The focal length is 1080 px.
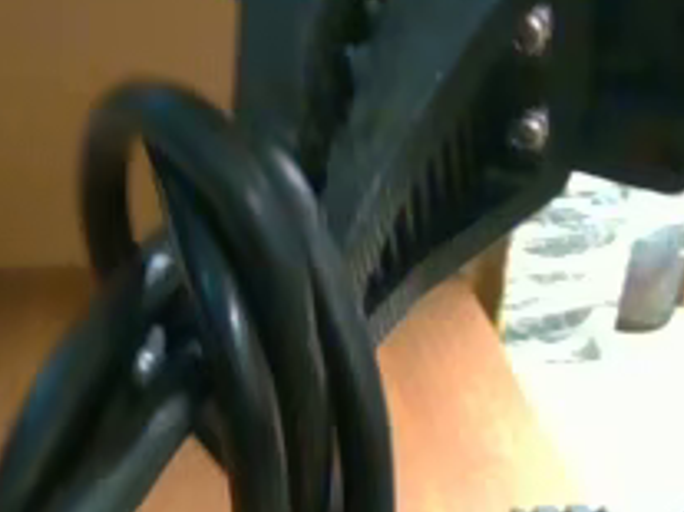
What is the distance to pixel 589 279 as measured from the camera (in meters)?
2.208

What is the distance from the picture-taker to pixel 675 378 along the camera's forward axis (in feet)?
7.519

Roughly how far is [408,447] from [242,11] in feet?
1.928

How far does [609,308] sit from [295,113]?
2.204 meters

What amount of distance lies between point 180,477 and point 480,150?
0.531 m

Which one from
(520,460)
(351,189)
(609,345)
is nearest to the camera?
(351,189)

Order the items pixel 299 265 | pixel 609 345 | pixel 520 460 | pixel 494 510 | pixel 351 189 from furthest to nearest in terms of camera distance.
pixel 609 345 > pixel 520 460 > pixel 494 510 > pixel 351 189 > pixel 299 265

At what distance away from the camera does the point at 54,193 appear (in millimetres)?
867

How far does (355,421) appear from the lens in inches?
3.96

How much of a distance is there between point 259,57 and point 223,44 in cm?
70.0

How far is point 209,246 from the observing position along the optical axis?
96 millimetres

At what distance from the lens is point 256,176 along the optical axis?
0.095 meters

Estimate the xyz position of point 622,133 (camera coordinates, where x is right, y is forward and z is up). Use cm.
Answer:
(4.8, 18.8, 2.1)

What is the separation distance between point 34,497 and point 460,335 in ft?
2.496

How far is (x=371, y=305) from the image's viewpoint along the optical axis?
0.155 m

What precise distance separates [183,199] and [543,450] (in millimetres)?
652

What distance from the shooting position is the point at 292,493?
10.2 cm

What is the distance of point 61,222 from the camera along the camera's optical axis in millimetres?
880

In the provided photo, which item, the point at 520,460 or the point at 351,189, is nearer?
the point at 351,189

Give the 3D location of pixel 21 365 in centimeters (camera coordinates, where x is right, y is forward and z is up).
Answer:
(-23.2, 76.5, -7.9)

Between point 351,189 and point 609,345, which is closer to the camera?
point 351,189

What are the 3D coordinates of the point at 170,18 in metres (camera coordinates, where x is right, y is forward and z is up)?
(-0.132, 0.817, 0.180)
